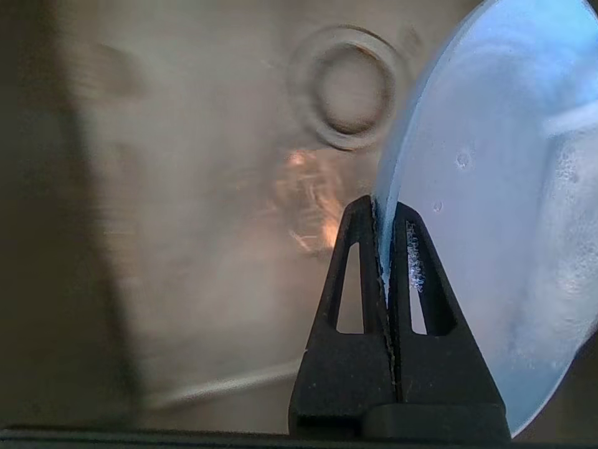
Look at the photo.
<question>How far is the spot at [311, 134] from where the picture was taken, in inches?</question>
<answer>14.7 in</answer>
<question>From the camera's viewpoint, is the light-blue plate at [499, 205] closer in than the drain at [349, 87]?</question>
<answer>yep</answer>
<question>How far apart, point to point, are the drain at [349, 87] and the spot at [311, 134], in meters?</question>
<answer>0.057 m</answer>
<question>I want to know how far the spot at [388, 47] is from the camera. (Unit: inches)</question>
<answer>14.7 in</answer>
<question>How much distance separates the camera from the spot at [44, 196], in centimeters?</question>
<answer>25.6 cm</answer>
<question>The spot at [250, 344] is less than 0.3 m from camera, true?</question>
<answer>nope</answer>
